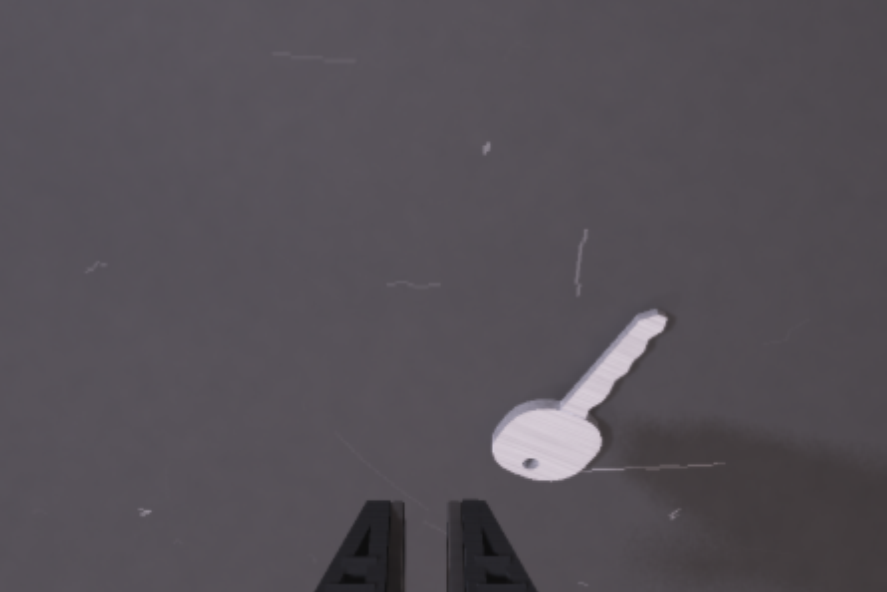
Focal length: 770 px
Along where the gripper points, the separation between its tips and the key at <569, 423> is 4.3 cm.
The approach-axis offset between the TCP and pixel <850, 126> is 4.2 cm.
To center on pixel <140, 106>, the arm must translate left.
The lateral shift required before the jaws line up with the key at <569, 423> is 3.2 cm right.
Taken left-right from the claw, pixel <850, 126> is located 7.3 cm right.
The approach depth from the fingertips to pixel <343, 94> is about 4.4 cm.
